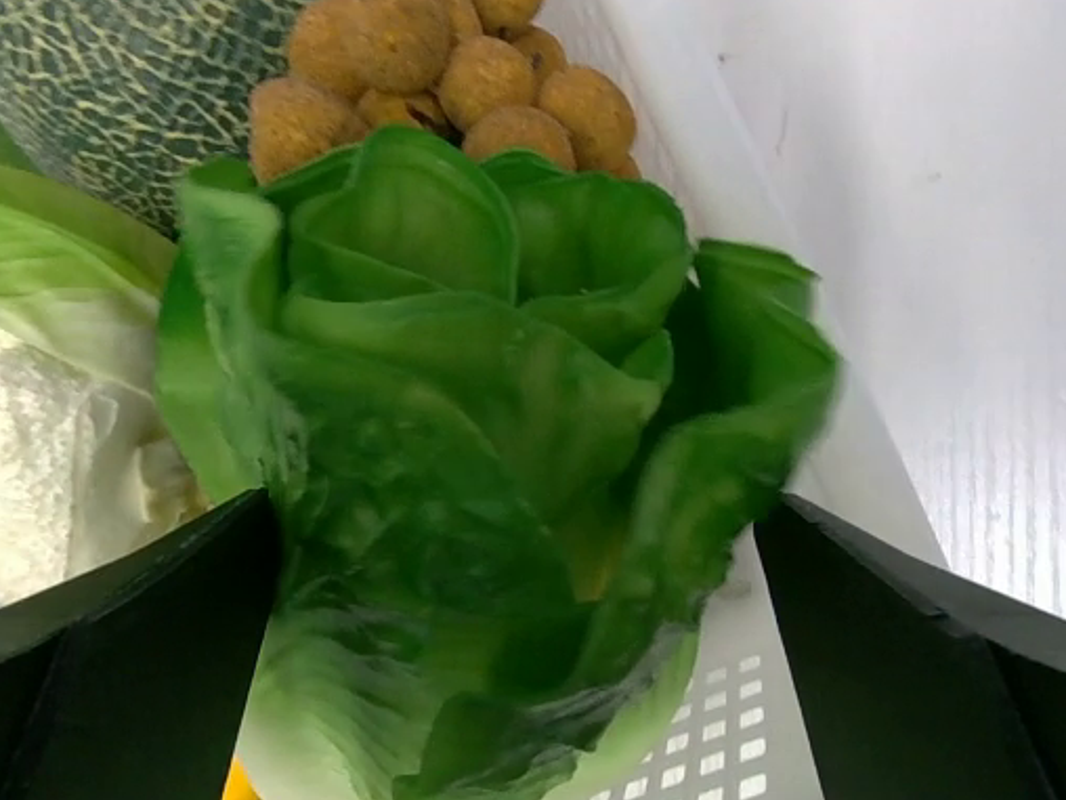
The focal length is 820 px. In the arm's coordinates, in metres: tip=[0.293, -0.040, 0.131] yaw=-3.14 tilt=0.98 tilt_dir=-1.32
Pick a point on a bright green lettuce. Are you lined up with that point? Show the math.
Bright green lettuce: at (468, 429)
Where the gripper would land, going straight down: (525, 518)
Error right in the image: about 0.007 m (as if seen from straight overhead; perspective puts the point's pixel left of the landing spot)
Error up in the image: about 0.014 m
Image right, in the arm's axes = (cos(yaw), sin(yaw)) = (cos(-3.14), sin(-3.14)) = (-1.000, -0.002)
Image up, in the arm's axes = (-sin(yaw), cos(yaw)) = (0.002, -1.000)
Move = error right * image right + error up * image up = 0.007 * (-1.000, -0.002) + 0.014 * (0.002, -1.000) = (-0.007, -0.014) m
New position = tip + move = (0.293, -0.040) + (-0.007, -0.014) = (0.286, -0.054) m
Length of the move = sqrt((-0.007)^2 + (-0.014)^2) = 0.016 m
Lined up (within 0.02 m)? 0.016 < 0.02, so yes
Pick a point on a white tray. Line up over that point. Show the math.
White tray: at (783, 784)
Where the gripper would land, going straight down: (525, 518)
Error right in the image: about 0.043 m
Error up in the image: about -0.057 m
Image right, in the arm's axes = (cos(yaw), sin(yaw)) = (cos(-3.14), sin(-3.14)) = (-1.000, -0.002)
Image up, in the arm's axes = (-sin(yaw), cos(yaw)) = (0.002, -1.000)
Move = error right * image right + error up * image up = 0.043 * (-1.000, -0.002) + (-0.057) * (0.002, -1.000) = (-0.043, 0.057) m
New position = tip + move = (0.293, -0.040) + (-0.043, 0.057) = (0.250, 0.017) m
Length of the move = sqrt((-0.043)^2 + 0.057^2) = 0.071 m
Lined up to begin with (within 0.02 m)? 0.071 >= 0.02, so no
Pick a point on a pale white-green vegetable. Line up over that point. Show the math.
Pale white-green vegetable: at (11, 429)
Where the gripper would land, going straight down: (525, 518)
Error right in the image: about -0.129 m
Error up in the image: about 0.016 m
Image right, in the arm's axes = (cos(yaw), sin(yaw)) = (cos(-3.14), sin(-3.14)) = (-1.000, -0.002)
Image up, in the arm's axes = (-sin(yaw), cos(yaw)) = (0.002, -1.000)
Move = error right * image right + error up * image up = -0.129 * (-1.000, -0.002) + 0.016 * (0.002, -1.000) = (0.129, -0.016) m
New position = tip + move = (0.293, -0.040) + (0.129, -0.016) = (0.422, -0.056) m
Length of the move = sqrt(0.129^2 + (-0.016)^2) = 0.130 m
Lined up to begin with (within 0.02 m)? 0.130 >= 0.02, so no
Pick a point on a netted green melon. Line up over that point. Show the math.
Netted green melon: at (135, 7)
Where the gripper would land, going straight down: (525, 518)
Error right in the image: about -0.099 m
Error up in the image: about 0.114 m
Image right, in the arm's axes = (cos(yaw), sin(yaw)) = (cos(-3.14), sin(-3.14)) = (-1.000, -0.002)
Image up, in the arm's axes = (-sin(yaw), cos(yaw)) = (0.002, -1.000)
Move = error right * image right + error up * image up = -0.099 * (-1.000, -0.002) + 0.114 * (0.002, -1.000) = (0.099, -0.114) m
New position = tip + move = (0.293, -0.040) + (0.099, -0.114) = (0.392, -0.154) m
Length of the move = sqrt(0.099^2 + (-0.114)^2) = 0.151 m
Lined up to begin with (within 0.02 m)? 0.151 >= 0.02, so no
